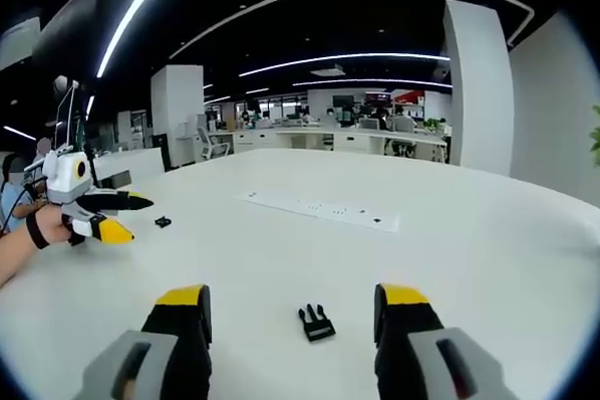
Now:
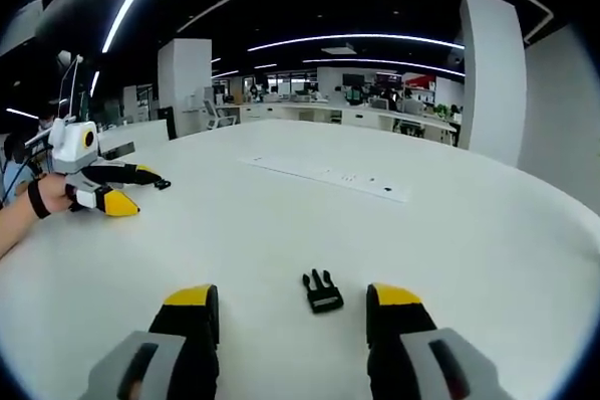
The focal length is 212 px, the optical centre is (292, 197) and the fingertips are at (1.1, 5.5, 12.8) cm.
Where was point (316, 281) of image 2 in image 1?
[311, 315]
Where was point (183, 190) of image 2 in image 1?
[179, 226]
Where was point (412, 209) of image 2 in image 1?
[401, 238]
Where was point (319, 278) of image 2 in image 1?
[313, 312]
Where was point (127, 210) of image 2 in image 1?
[122, 238]
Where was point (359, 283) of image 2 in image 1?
[349, 318]
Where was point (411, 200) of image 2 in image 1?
[401, 229]
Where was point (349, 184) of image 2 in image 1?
[340, 218]
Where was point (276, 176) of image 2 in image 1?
[270, 212]
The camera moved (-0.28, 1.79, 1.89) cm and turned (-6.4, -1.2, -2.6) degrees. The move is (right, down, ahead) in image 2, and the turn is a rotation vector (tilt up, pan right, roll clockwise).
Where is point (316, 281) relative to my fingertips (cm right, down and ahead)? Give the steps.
In image 1: (311, 315)
Lens distortion: too large to triangulate
Depth by eye: about 13.2 cm
Right of the camera: about 1.6 cm
Down from the camera: about 5.6 cm
Offset = (right, down, depth) - fingertips = (1.6, 5.6, 13.2) - (1.1, 5.5, 12.8) = (0.5, 0.1, 0.4) cm
Between the fingers? yes
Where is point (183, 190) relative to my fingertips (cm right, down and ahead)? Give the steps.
In image 1: (179, 226)
Lens distortion: too large to triangulate
Depth by eye: about 27.5 cm
Right of the camera: about -15.7 cm
Down from the camera: about -1.0 cm
Offset = (right, down, depth) - fingertips = (-15.7, -1.0, 27.5) - (1.1, 5.5, 12.8) = (-16.8, -6.5, 14.7) cm
Between the fingers? no
